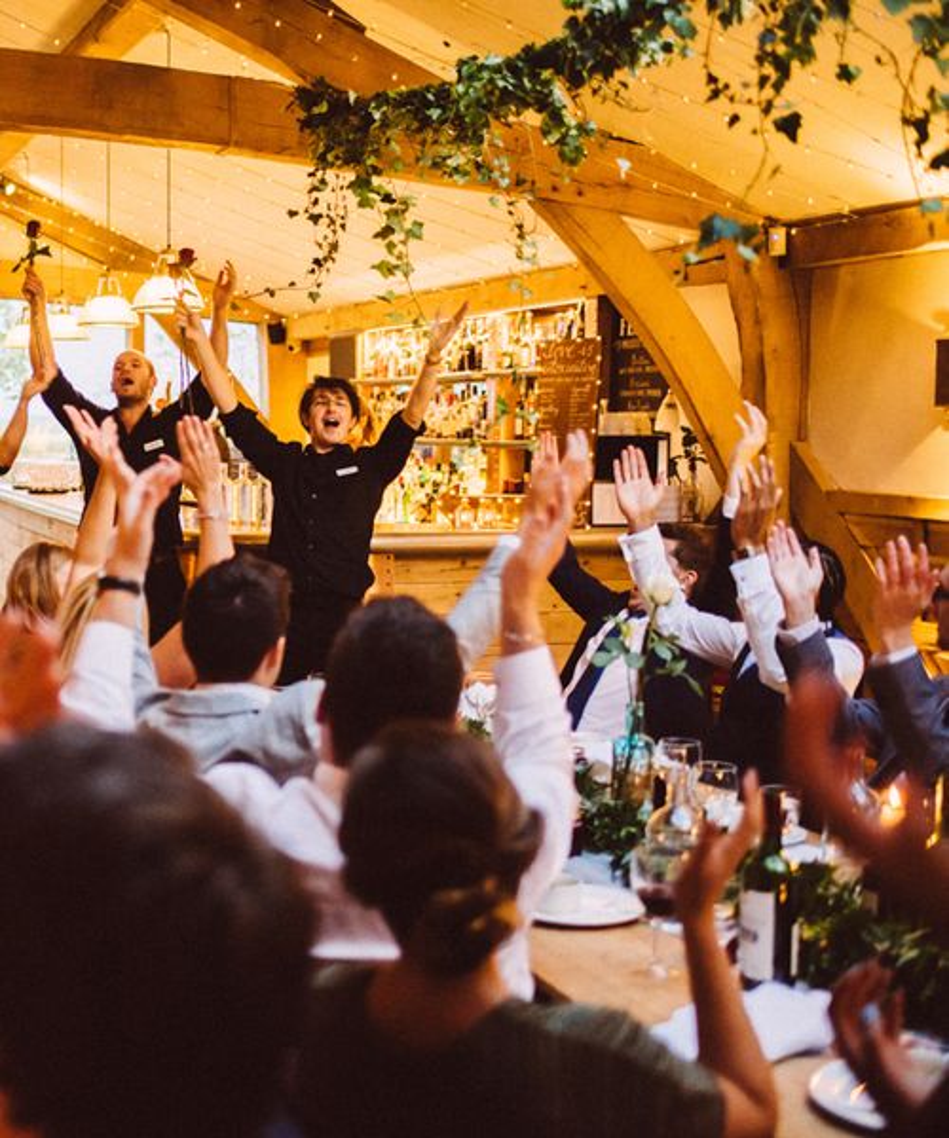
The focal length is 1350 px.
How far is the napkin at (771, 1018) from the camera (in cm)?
181.5
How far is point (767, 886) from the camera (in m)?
1.962
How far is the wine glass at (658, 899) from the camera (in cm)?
196.3
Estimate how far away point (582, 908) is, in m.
2.273
